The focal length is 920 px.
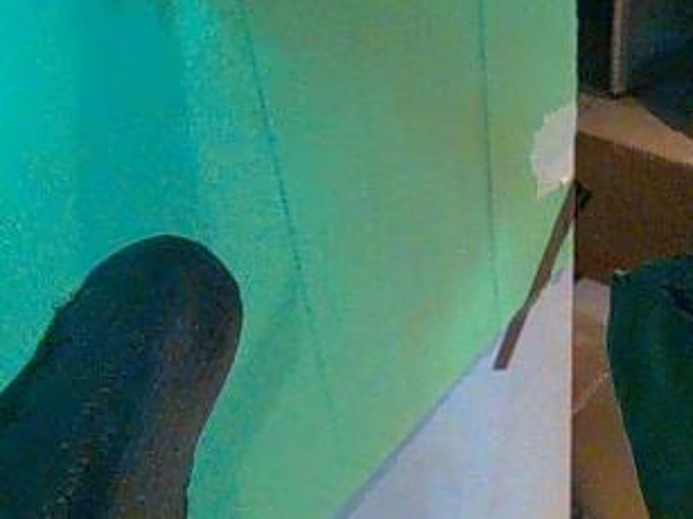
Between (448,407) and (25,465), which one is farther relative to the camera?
(448,407)

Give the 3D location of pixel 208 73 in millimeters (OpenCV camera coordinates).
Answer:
(-39, -52, 257)

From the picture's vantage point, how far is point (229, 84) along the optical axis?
26.5 centimetres

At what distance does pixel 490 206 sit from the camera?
0.42m

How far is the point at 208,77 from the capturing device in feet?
0.84

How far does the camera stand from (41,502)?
0.06 m

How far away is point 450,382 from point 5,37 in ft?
0.96

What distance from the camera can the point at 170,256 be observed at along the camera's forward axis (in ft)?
0.31

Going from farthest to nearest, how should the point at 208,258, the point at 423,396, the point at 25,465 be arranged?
the point at 423,396 → the point at 208,258 → the point at 25,465

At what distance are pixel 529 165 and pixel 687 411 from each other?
0.37 meters

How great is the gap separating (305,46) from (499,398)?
271mm

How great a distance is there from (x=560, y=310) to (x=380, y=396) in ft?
0.60

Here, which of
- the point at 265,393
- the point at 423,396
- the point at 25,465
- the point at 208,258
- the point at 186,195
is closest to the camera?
the point at 25,465

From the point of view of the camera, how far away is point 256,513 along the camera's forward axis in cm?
34.2

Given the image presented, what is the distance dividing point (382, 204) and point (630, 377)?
25.3 cm

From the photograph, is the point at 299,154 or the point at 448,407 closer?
the point at 299,154

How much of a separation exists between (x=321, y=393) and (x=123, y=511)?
11.26 inches

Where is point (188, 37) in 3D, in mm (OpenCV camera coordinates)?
(-43, -60, 246)

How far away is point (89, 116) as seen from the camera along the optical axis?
22.8 centimetres

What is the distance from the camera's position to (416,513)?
1.501 ft

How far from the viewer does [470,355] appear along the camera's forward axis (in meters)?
0.45

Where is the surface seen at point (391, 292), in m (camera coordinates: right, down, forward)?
(0.018, 0.013, 0.371)

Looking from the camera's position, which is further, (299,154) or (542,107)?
(542,107)
